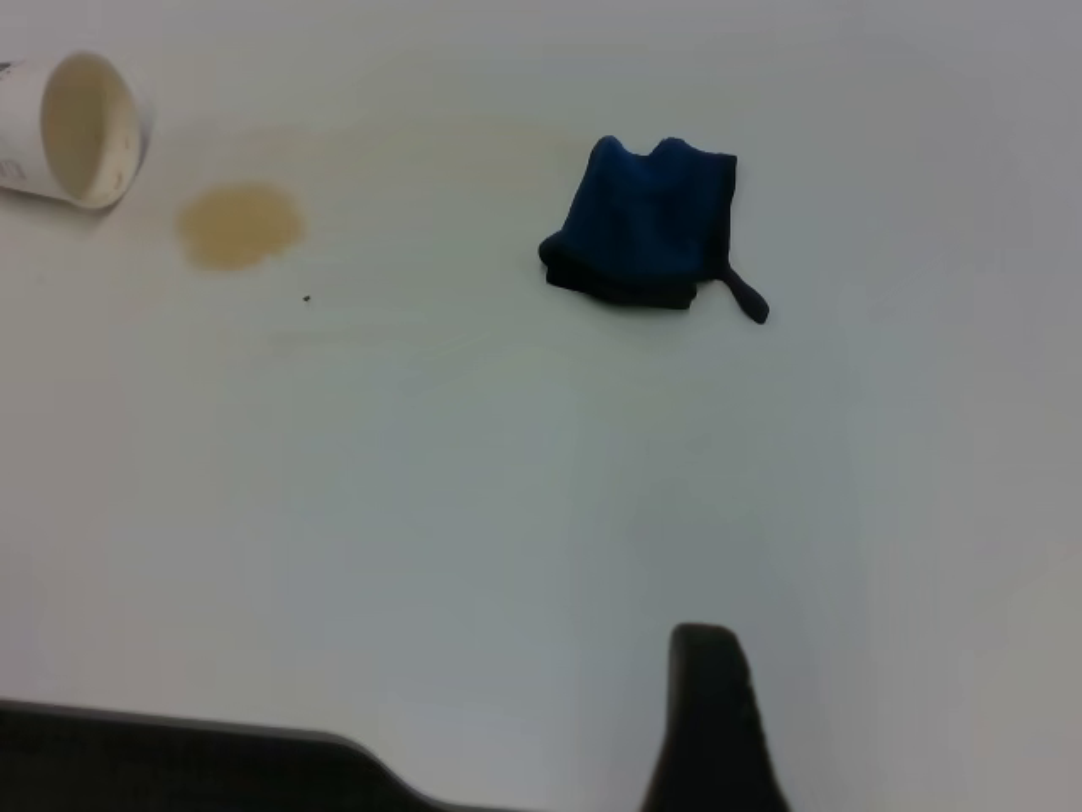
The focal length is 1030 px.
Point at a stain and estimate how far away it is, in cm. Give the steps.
Pixel: (242, 222)
Endpoints: (181, 248), (295, 198)
Apparent size = sqrt((295 - 181)^2 + (248 - 198)^2) = 124 px
Actual size ≈ 7.4 cm
Distance from the camera = focal length * actual size / apparent size = 1030 * 7.4 / 124 = 61.5 cm
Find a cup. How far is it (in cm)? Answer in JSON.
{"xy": [76, 129], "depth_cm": 61.8}
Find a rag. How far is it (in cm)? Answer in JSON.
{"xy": [646, 225], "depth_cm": 60.8}
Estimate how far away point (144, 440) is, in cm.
54.6
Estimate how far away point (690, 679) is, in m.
0.11
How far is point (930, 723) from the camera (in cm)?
46.6
